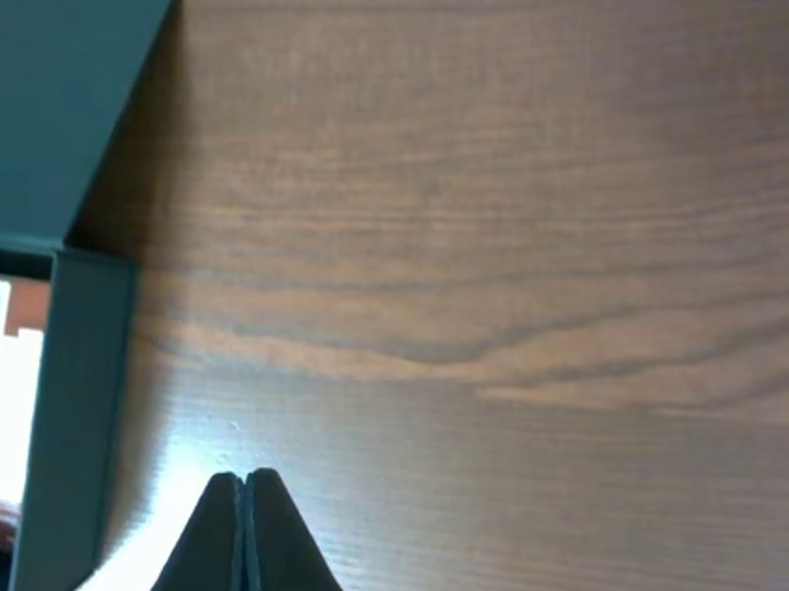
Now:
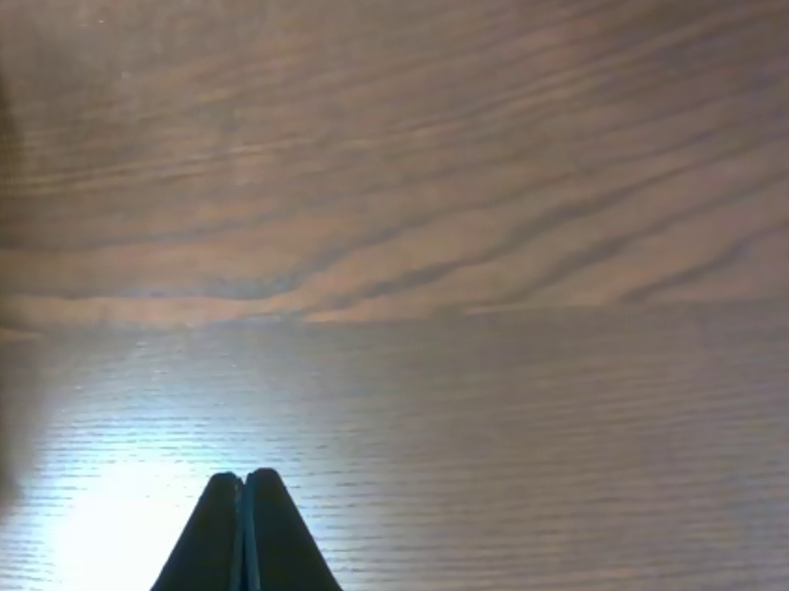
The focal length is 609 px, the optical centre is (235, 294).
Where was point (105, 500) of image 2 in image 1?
hidden
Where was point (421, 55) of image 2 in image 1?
[646, 147]
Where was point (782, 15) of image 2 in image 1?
out of view
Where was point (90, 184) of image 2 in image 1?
[276, 223]
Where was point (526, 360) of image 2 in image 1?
[720, 471]
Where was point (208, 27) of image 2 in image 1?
[423, 88]
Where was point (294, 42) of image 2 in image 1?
[512, 115]
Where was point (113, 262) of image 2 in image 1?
[288, 304]
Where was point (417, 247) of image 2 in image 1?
[616, 339]
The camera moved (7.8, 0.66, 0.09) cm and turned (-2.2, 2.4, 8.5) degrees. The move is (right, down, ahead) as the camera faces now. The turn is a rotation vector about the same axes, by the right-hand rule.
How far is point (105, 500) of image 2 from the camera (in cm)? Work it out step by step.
Same point in image 1: hidden, so can't triangulate
Depth ≈ 32.5 cm
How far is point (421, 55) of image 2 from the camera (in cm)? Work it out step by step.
Same point in image 1: (646, 147)
Lens distortion: small
With the camera's turn undone = (646, 147) rotated by (2.2, -2.4, -8.5) degrees = (587, 70)
Disparity in x = 587 − 421 = 166 px
Pixels from centre = 587 − 235 = 352 px
Depth = (focal length × move right − pixels from centre × move ahead) ÷ disparity = (609 × 7.8 − 352 × 0.09) ÷ 166 = (4750.2 − 31.68) ÷ 166 = 4718.52 ÷ 166 = 28.4 cm
